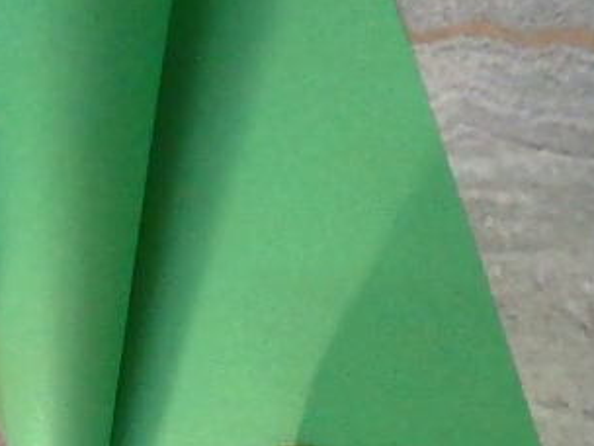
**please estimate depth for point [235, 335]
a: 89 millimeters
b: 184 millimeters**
a

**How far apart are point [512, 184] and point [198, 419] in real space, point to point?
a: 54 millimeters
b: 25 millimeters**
a

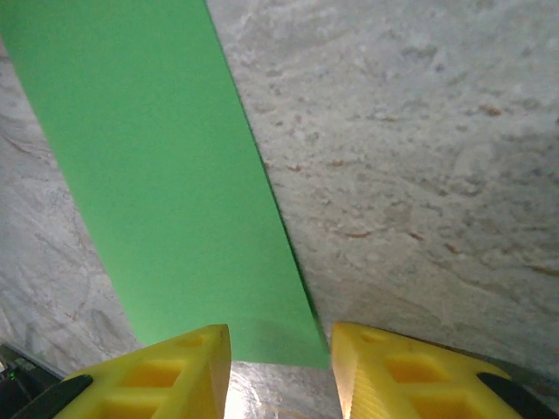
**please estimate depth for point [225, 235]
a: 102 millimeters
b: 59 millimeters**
a

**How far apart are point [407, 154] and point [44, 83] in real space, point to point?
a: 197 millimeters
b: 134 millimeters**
b

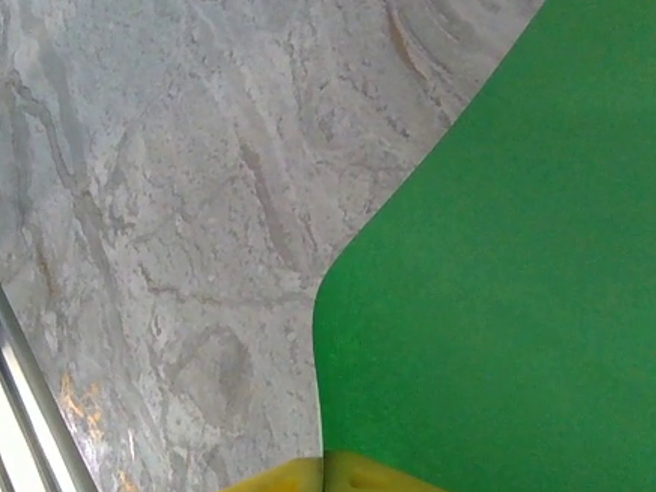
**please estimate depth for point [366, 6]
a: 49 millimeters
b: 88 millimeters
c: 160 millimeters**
c

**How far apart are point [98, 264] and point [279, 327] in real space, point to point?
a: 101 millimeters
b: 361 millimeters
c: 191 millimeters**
a

